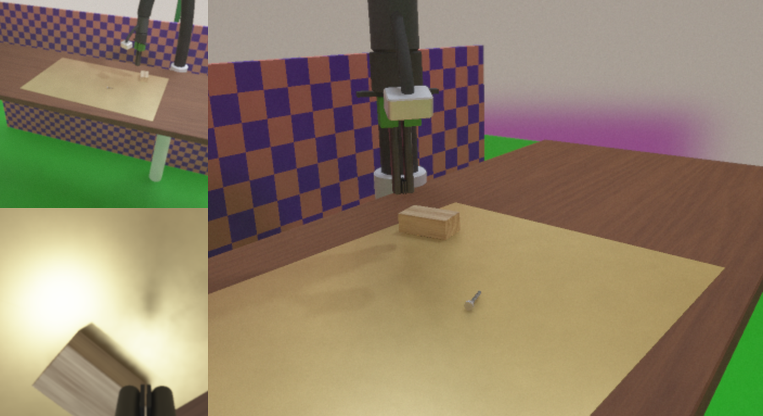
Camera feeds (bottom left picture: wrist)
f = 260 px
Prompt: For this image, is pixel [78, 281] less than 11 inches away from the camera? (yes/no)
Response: yes

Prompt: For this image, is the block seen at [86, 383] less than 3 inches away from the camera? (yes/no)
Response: no

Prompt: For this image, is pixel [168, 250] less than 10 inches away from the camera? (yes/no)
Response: yes

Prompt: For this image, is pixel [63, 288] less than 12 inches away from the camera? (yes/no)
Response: yes

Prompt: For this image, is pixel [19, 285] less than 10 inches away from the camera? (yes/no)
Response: yes

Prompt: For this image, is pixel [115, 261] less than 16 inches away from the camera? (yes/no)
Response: yes

